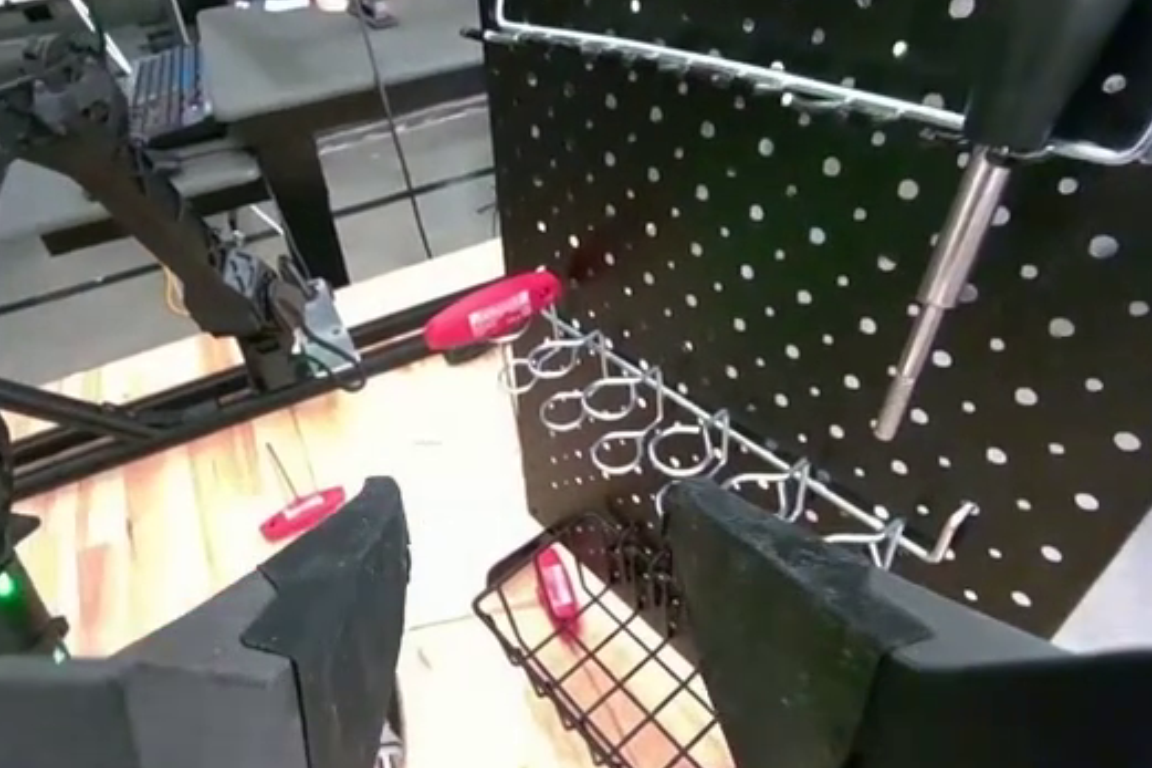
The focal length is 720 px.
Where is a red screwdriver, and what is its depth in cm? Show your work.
Position in the image: (494, 315)
Opposite edges: (427, 345), (559, 279)
Size in pixels = √((559 - 427)² + (345 - 279)²) = 148 px
True size ≈ 8.2 cm
Depth = focal length · true size / size in pixels = 720 · 8.2 / 148 = 39.9 cm
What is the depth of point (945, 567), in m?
0.265
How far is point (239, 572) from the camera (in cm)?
59.7
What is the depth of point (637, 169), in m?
0.306
